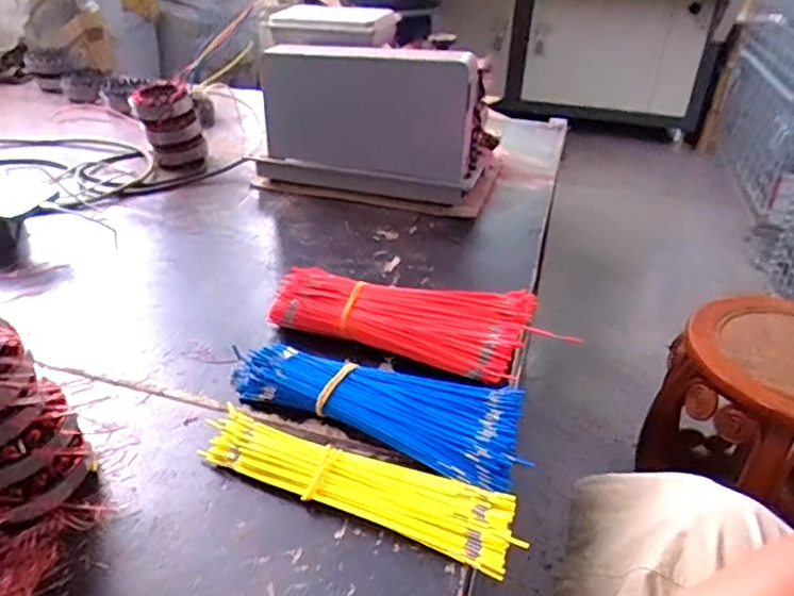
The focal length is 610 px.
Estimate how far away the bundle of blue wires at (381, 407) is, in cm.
52.8
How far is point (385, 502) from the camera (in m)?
0.46
